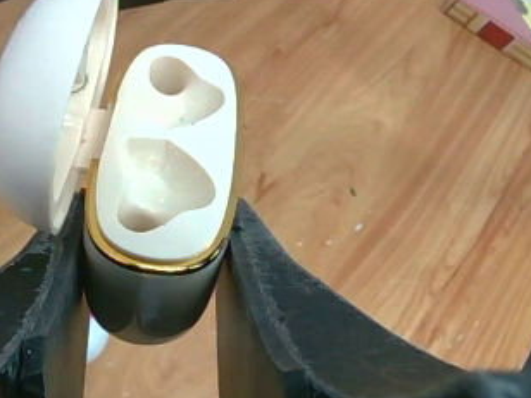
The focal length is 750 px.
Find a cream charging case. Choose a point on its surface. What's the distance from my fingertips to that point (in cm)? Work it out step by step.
Where the fingertips would meet: at (156, 208), depth ≈ 14.9 cm
Cream charging case: at (137, 143), depth ≈ 11.7 cm
Ahead = object depth − fingertip depth = 11.7 − 14.9 = -3.2 cm
Right of the fingertips ≈ -0.3 cm
Down from the fingertips ≈ -1.4 cm
Straight-line distance = √(ahead² + right² + down²) = √((-3.2)² + (-0.3)² + (-1.4)²) = 3.5 cm
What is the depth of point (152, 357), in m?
0.425
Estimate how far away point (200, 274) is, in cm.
10.7
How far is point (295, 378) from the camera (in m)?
0.066
